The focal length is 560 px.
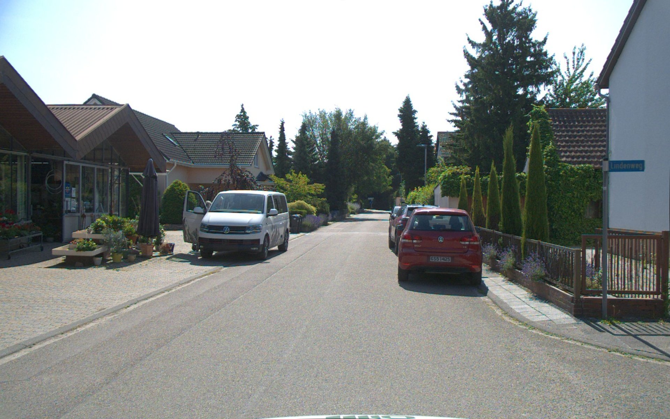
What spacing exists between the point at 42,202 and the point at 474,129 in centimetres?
3479

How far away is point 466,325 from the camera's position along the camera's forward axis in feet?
25.0

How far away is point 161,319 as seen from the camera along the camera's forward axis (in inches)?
315

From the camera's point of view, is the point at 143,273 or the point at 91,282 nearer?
the point at 91,282

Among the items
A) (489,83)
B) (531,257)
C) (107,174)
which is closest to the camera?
(531,257)

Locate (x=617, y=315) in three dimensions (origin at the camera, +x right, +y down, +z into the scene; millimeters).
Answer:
(3941, 1490, 8024)

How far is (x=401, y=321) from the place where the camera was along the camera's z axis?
7.81 metres

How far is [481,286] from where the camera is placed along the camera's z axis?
1126cm

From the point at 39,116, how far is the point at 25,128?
113 centimetres

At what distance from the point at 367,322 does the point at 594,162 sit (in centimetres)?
1785

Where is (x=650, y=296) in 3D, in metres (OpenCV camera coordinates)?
(4.85, 1.34, 8.81)

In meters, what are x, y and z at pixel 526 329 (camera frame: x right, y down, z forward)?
(2.54, 1.60, 7.69)

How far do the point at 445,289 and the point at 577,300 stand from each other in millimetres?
3050

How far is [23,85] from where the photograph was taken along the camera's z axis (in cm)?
1402

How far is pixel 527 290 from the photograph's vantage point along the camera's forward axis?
10450 mm

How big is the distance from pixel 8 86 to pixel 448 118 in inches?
2029

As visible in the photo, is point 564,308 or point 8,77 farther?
point 8,77

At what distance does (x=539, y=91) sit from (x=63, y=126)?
41677 mm

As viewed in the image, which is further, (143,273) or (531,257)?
(143,273)

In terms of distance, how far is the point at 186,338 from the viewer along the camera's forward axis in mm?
6925

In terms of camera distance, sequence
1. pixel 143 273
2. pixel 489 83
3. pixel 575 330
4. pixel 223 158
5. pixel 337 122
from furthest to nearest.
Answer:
pixel 337 122 → pixel 489 83 → pixel 223 158 → pixel 143 273 → pixel 575 330

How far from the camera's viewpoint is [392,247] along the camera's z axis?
2022 centimetres

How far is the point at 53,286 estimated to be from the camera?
10.9 metres
